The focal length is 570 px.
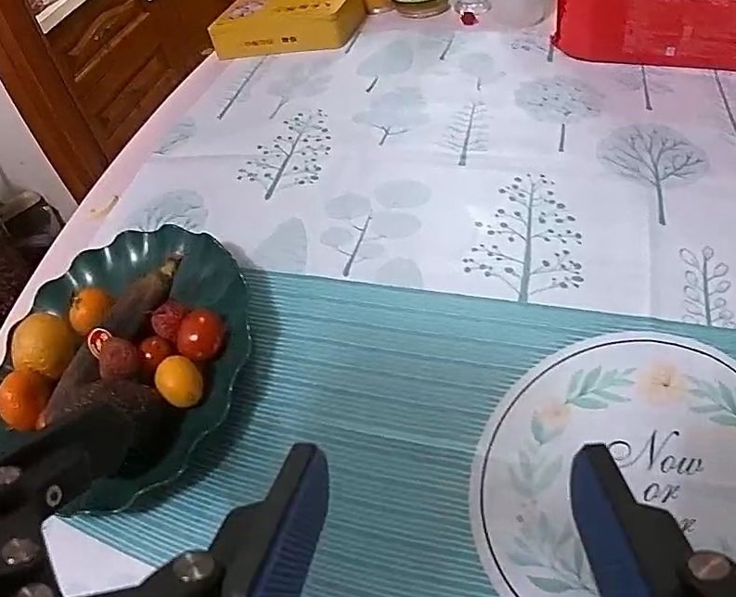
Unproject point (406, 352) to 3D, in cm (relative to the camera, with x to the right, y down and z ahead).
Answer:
(2.4, 3.5, 36.0)

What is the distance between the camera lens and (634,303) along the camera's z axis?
1.130 ft

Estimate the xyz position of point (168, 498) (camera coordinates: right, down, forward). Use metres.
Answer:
(-0.130, 0.125, 0.330)

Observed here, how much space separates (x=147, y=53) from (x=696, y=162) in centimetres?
155.0

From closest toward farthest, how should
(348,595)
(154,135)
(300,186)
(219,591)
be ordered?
1. (219,591)
2. (348,595)
3. (300,186)
4. (154,135)

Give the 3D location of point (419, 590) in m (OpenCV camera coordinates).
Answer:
(0.023, 0.153, 0.269)

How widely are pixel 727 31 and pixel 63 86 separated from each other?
4.314 ft

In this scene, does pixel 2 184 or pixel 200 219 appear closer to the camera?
pixel 200 219

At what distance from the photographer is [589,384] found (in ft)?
1.043

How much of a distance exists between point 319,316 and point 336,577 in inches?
6.95

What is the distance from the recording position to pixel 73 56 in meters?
1.222

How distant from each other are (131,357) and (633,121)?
45.3cm

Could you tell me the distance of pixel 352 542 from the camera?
0.960 ft

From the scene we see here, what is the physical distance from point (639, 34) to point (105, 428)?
56.3cm

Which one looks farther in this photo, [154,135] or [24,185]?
[24,185]

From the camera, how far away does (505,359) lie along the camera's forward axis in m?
0.341

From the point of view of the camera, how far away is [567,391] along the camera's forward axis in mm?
319

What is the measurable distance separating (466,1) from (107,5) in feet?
3.771

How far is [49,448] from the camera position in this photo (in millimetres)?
115

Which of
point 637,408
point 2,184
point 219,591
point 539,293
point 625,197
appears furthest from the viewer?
point 2,184

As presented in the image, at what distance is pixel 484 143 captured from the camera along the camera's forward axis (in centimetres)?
47.0

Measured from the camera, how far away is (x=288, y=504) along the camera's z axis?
0.101 metres

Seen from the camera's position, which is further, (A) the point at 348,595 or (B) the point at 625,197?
(B) the point at 625,197
